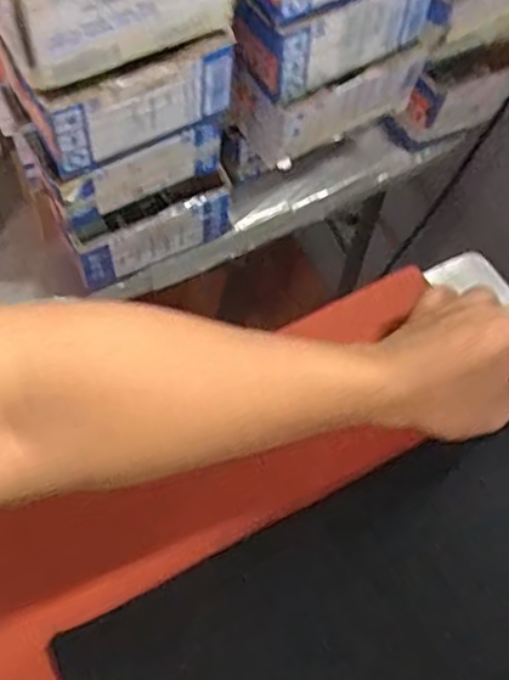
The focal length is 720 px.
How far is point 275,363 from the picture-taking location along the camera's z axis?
366 millimetres

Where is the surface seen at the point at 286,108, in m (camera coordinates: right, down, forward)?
(0.026, -0.194, 0.603)

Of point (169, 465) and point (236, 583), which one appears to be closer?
point (169, 465)

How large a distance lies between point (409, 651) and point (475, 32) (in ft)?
1.83

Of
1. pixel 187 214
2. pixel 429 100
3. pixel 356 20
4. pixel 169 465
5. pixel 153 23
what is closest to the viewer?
pixel 169 465

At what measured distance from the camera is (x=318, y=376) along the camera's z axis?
1.240 feet

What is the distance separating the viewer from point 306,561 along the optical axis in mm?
470

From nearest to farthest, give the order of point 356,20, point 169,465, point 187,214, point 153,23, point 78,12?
1. point 169,465
2. point 78,12
3. point 153,23
4. point 356,20
5. point 187,214

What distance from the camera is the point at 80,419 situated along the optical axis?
11.91 inches

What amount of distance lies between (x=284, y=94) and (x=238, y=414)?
33.7cm

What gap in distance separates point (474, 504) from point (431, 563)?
0.155 ft

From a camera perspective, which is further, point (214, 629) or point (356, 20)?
point (356, 20)

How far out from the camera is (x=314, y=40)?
560 mm

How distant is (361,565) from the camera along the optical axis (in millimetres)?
472

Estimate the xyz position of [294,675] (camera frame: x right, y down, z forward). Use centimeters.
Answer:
(2.4, 20.8, 45.6)

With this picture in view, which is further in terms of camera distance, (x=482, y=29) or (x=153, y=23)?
(x=482, y=29)

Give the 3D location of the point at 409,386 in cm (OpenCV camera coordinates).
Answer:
(8.6, 2.6, 41.0)

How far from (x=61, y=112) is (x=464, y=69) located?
476 mm

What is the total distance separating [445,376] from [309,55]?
295mm

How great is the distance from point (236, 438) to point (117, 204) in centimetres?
33.7

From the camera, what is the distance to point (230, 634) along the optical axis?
455 millimetres

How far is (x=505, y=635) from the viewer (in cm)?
46.2

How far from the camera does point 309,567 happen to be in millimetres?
469
